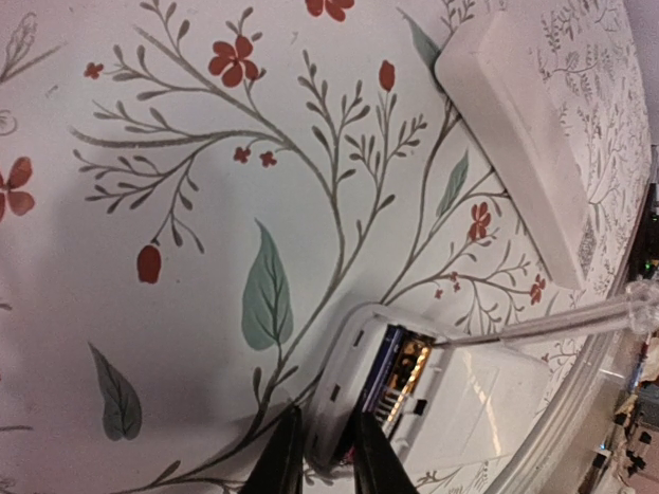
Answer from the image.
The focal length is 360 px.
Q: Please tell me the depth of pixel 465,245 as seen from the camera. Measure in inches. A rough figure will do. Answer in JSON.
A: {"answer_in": 5}
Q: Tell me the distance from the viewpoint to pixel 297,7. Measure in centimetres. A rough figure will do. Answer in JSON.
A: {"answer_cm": 8}
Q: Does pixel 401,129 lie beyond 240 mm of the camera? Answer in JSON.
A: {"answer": false}
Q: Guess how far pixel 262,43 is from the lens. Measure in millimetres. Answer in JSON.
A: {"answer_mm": 77}
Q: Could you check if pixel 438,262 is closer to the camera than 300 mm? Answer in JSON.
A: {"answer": true}
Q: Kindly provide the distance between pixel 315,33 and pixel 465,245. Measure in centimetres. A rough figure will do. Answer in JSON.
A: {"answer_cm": 9}
